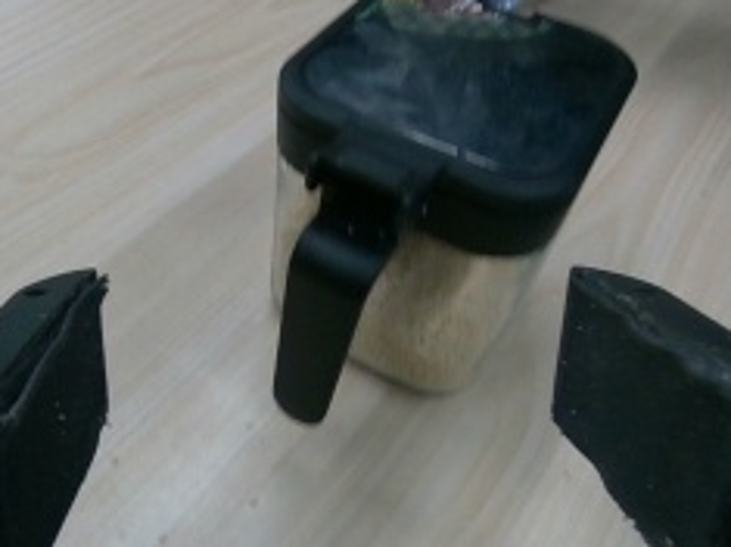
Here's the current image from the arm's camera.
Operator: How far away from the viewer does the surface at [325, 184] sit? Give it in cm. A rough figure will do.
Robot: 14 centimetres
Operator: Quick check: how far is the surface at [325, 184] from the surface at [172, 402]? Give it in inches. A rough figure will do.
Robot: 4 inches
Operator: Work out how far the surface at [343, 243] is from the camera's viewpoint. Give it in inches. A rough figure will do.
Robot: 6 inches
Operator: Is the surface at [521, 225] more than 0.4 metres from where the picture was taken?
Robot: no
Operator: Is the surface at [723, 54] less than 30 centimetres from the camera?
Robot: no
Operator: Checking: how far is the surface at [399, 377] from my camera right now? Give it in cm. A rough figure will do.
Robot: 20 centimetres
